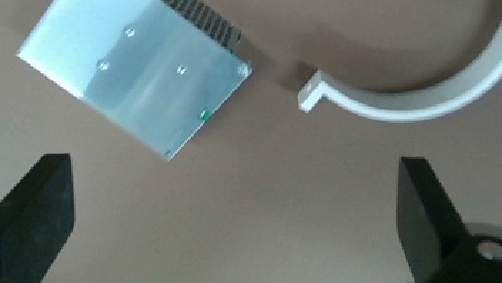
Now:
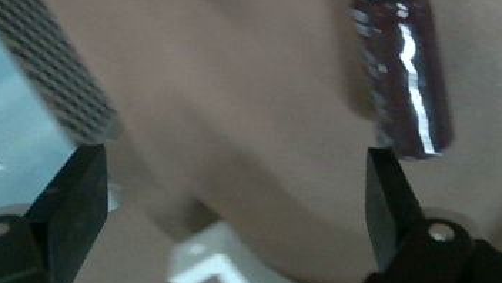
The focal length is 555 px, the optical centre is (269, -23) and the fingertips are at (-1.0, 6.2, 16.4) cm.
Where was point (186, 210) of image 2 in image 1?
[295, 70]
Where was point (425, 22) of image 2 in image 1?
out of view
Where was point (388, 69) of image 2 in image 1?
out of view
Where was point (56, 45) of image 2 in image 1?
out of view
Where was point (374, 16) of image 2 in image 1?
out of view
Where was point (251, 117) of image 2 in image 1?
[312, 2]
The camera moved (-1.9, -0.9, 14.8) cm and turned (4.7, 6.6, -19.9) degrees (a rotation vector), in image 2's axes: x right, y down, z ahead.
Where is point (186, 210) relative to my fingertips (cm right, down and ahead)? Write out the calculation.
In image 1: (295, 70)
Lens distortion: small
With the camera's turn undone = (295, 70) rotated by (-4.7, -6.6, 19.9) degrees = (190, 109)
Parallax in y = 109 − 210 = -101 px
Pixels from centre = 109 − (-23) = 132 px
Depth = (focal length × move down − pixels from centre × move ahead) / parallax = (555 × (-0.9) − 132 × 14.8) / (-101) = (-499.5 − 1953.6) / (-101) = -2453.1 / (-101) = 24.3 cm
Right of the camera = (x − centre x) × depth / focal length = (186 − 269) × 24.3 / 555 = -3.6 cm
Down from the camera = (y − centre y) × depth / focal length = (210 − (-23)) × 24.3 / 555 = 10.2 cm
From the fingertips = (right, down, depth) − fingertips = (-3.6, 10.2, 24.3) − (-1.0, 6.2, 16.4) = (-2.6, 4.0, 7.9) cm
Would closing now pinch that exact spot? no
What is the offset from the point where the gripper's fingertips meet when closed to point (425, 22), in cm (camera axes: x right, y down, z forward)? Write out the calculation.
In image 1: out of view, so can't triangulate
Depth by eye ≈ 19.9 cm
Right of the camera = (x − centre x) × depth / focal length = (425 − 269) × 19.9 / 555 = 5.6 cm
Down from the camera = (y − centre y) × depth / focal length = (22 − (-23)) × 19.9 / 555 = 1.6 cm
From the fingertips = (right, down, depth) − fingertips = (5.6, 1.6, 19.9) − (-1.0, 6.2, 16.4) = (6.6, -4.6, 3.5) cm
Would closing now pinch that exact spot? no
